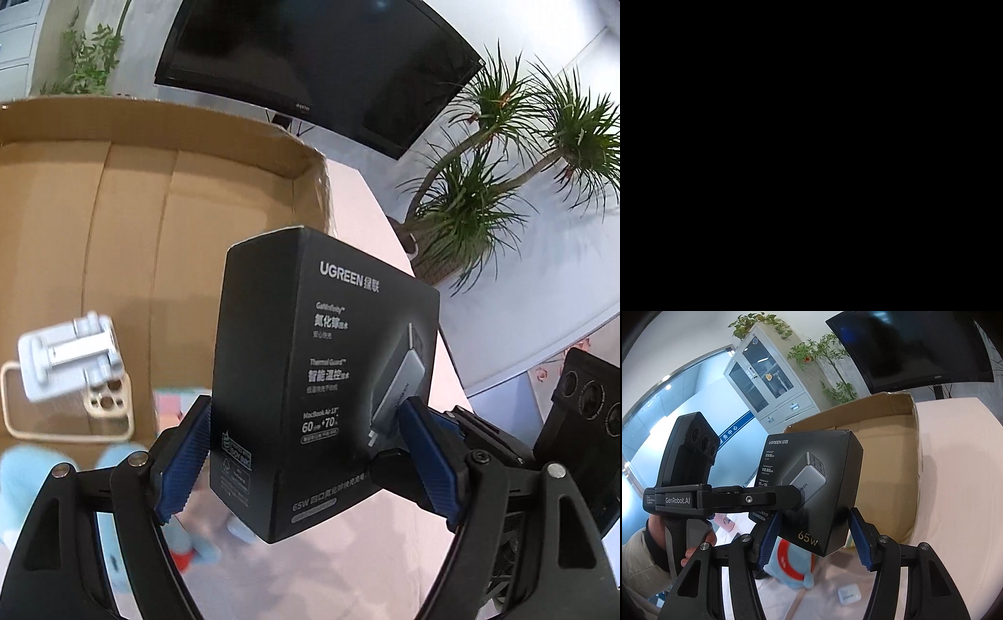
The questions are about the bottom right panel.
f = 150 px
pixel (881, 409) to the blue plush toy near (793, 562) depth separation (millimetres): 115
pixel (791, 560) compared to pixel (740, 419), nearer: pixel (791, 560)
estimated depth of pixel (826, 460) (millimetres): 116
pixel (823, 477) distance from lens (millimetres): 110
